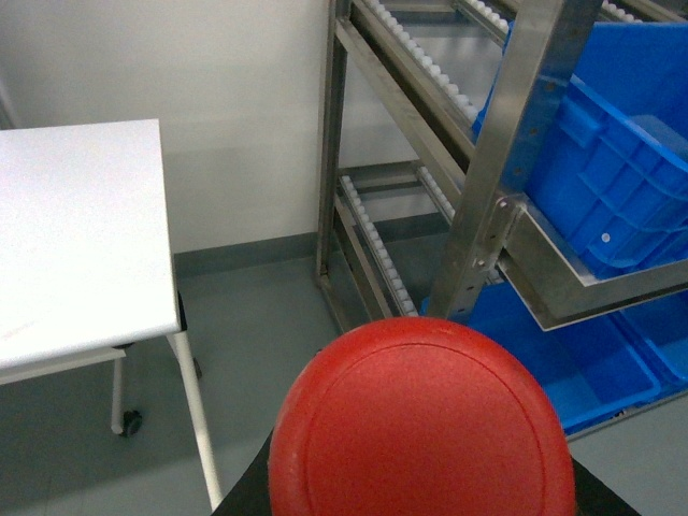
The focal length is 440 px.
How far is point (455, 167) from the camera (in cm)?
62.4
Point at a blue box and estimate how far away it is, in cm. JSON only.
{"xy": [618, 162], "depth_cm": 45.0}
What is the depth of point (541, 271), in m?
0.54
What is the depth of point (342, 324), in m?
1.30
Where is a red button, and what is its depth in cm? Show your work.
Position in the image: (421, 426)
Opposite edges: (277, 416), (557, 416)
Span in the image = 557 - 277 = 280 px
Physical span ≈ 4.3 cm
Depth = focal length · physical span / span in the image = 440 · 4.3 / 280 = 6.8 cm
